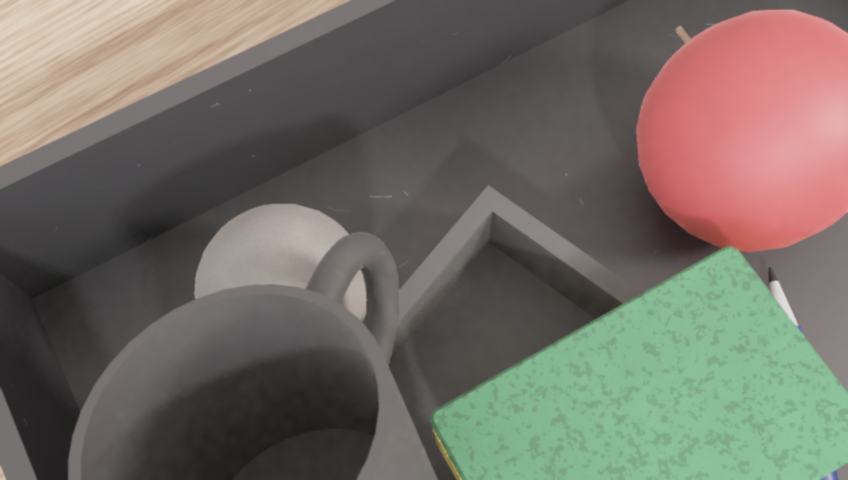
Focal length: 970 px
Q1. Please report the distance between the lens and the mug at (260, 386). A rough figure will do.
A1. ~11 in

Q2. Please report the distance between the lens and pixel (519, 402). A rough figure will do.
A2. ~11 in

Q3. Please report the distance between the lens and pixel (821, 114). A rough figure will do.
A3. ~11 in

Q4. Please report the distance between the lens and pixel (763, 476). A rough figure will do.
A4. ~10 in

